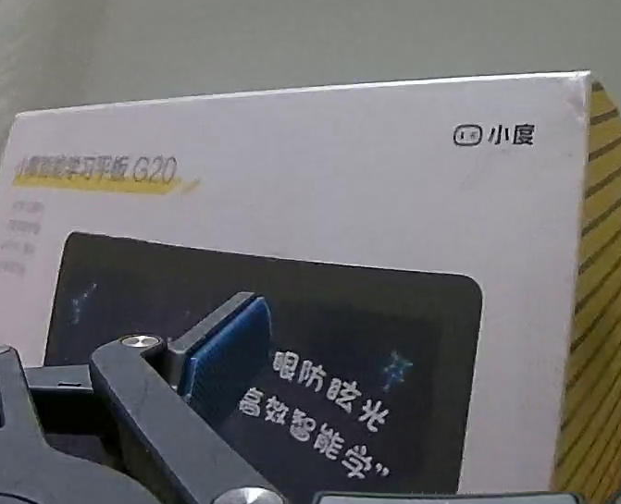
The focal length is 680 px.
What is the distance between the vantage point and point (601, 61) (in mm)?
209

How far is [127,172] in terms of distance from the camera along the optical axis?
0.736 ft

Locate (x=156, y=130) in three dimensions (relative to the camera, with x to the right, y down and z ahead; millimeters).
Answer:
(-51, -38, 220)

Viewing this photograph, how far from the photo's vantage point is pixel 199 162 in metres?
0.204

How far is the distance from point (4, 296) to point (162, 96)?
0.134 m

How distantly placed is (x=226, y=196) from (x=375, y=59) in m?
0.105

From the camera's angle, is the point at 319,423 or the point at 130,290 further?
the point at 130,290

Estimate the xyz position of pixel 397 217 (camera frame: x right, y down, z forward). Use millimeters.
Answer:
(20, -8, 160)

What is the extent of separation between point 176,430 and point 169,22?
12.29 inches

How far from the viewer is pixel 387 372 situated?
15.3cm

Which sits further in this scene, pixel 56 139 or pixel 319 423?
pixel 56 139

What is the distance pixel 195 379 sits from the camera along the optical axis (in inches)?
4.32

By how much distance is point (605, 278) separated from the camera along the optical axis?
0.494 ft

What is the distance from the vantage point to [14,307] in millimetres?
250

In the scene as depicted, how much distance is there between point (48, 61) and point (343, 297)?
0.344 m

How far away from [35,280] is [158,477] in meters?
0.191

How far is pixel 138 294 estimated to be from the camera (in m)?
0.207

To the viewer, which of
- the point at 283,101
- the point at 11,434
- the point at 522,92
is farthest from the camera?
the point at 283,101

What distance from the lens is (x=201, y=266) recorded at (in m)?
0.194

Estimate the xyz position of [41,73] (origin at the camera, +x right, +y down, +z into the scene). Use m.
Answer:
(-0.182, -0.110, 0.425)

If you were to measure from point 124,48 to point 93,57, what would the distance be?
0.096ft

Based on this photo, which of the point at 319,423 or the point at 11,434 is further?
the point at 319,423

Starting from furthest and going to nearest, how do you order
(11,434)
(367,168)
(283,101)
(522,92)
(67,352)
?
(67,352) > (283,101) > (367,168) > (522,92) > (11,434)
